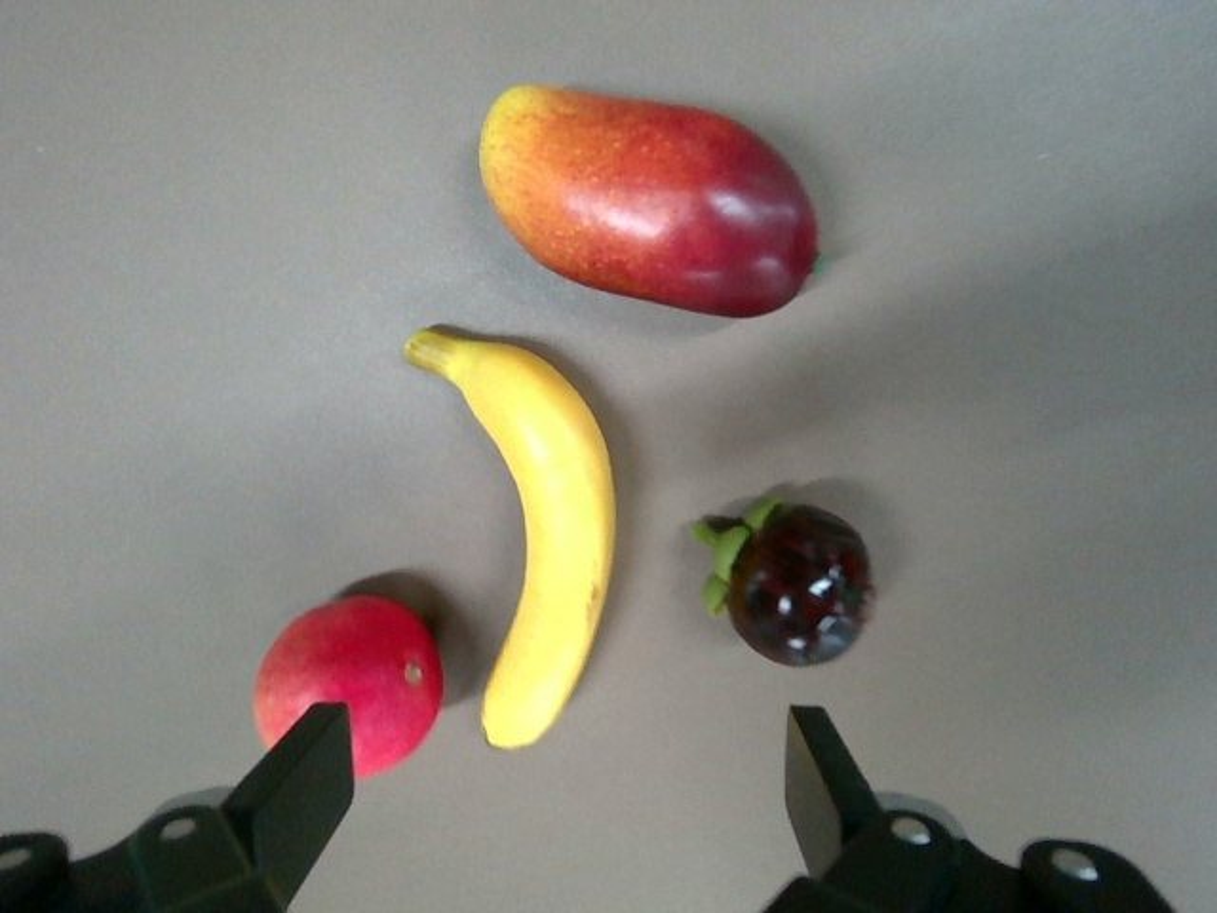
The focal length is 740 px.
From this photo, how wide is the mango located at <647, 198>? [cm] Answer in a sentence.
The mango located at <647, 198> has a width of 6 centimetres.
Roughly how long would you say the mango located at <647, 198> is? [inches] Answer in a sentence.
In the real world, the longest dimension of the mango located at <647, 198> is about 5 inches.
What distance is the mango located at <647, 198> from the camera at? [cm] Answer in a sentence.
Relative to the camera, the mango located at <647, 198> sits at a depth of 23 centimetres.
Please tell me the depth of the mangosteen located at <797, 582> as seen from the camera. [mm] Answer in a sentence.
Looking through the camera, the mangosteen located at <797, 582> is about 269 millimetres away.
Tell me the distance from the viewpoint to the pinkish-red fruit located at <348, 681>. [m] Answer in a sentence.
The pinkish-red fruit located at <348, 681> lies at roughly 0.29 metres from the camera.
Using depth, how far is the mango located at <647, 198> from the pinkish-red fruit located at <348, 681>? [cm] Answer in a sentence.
A string stretched from the mango located at <647, 198> to the pinkish-red fruit located at <348, 681> would measure 22 centimetres.
